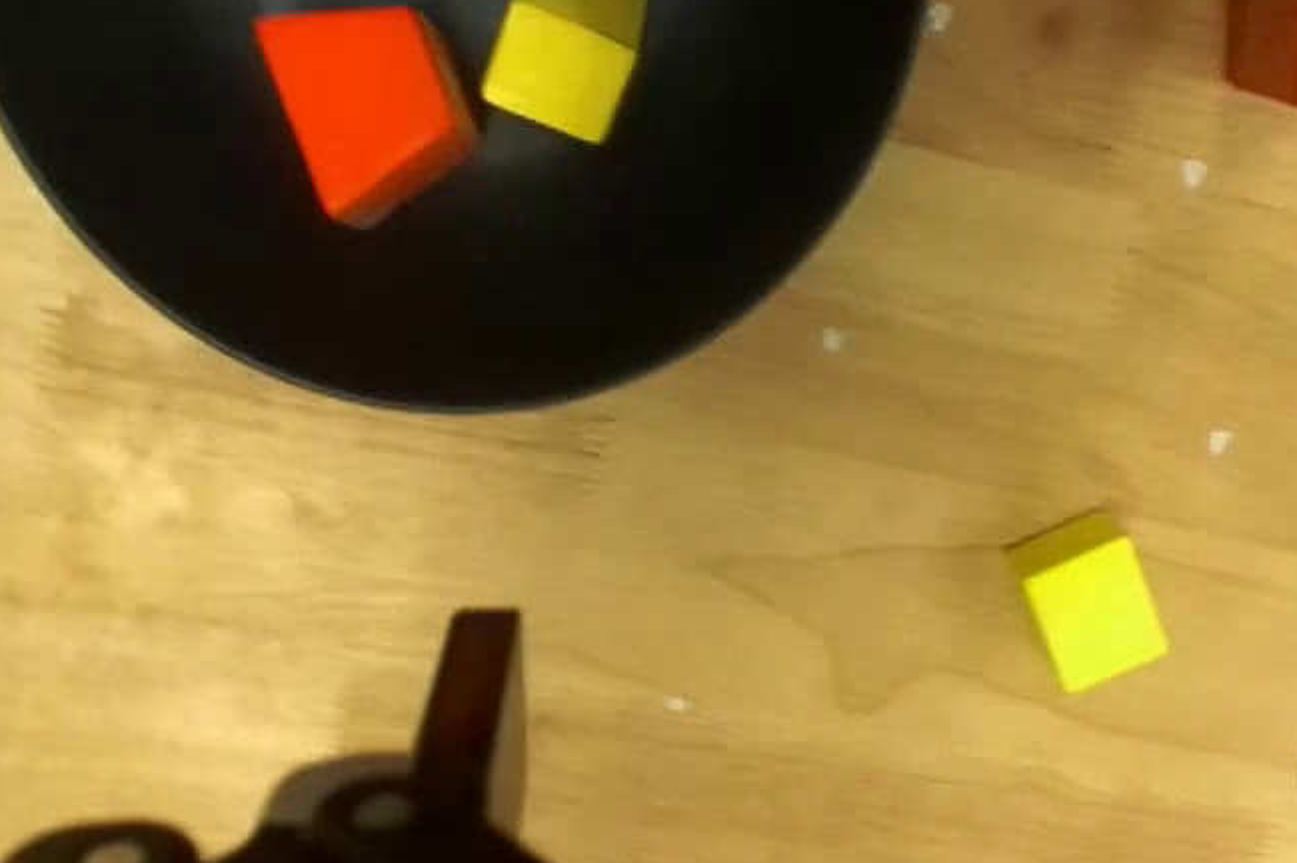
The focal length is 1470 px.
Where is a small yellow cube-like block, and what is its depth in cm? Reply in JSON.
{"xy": [566, 44], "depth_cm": 30.6}
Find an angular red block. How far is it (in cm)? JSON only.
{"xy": [358, 114], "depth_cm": 28.7}
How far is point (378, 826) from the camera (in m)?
0.111
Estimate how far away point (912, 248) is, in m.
0.349
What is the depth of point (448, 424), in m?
0.360
